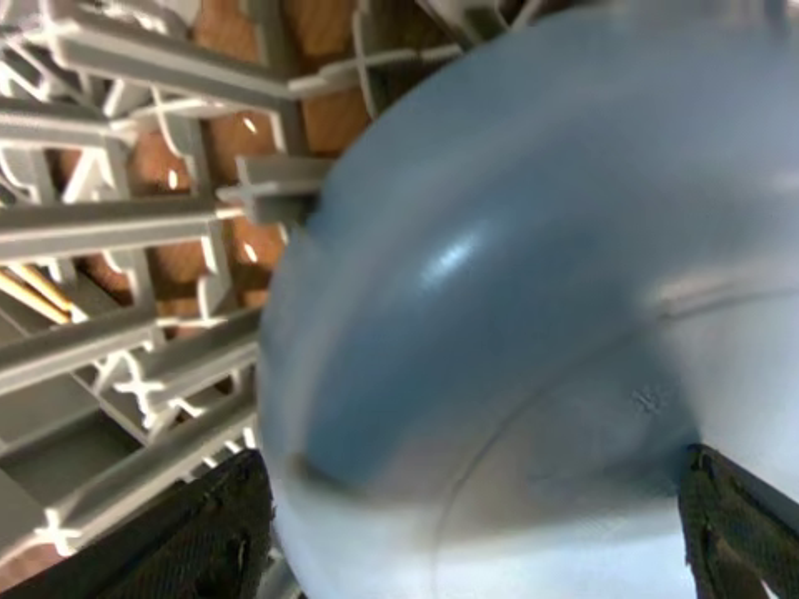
Prompt: Work out how far left or right the blurred plate seen at x=603, y=300 is from the claw.
A: right by 23 millimetres
B: left by 23 millimetres
Response: A

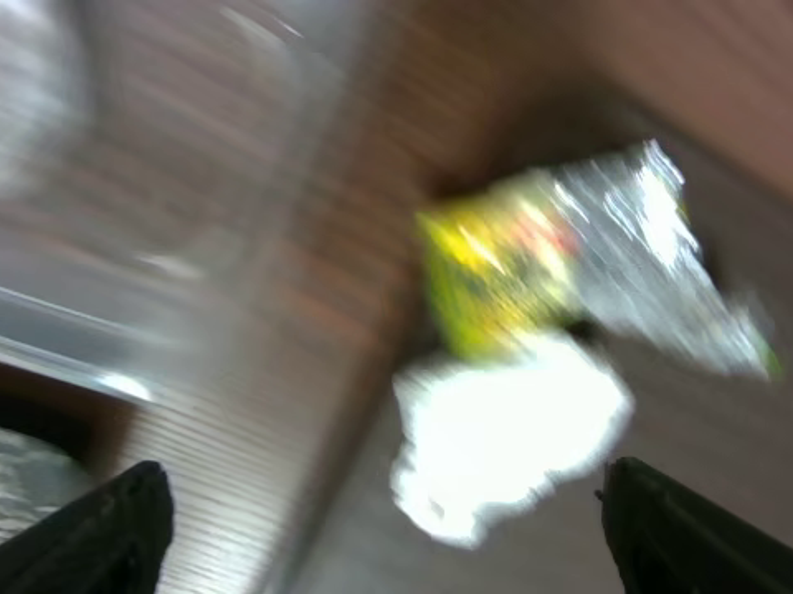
Prompt: Work out how far left or right the wrapper seen at x=560, y=263 is from the claw.
A: left by 70 millimetres
B: right by 70 millimetres
Response: B

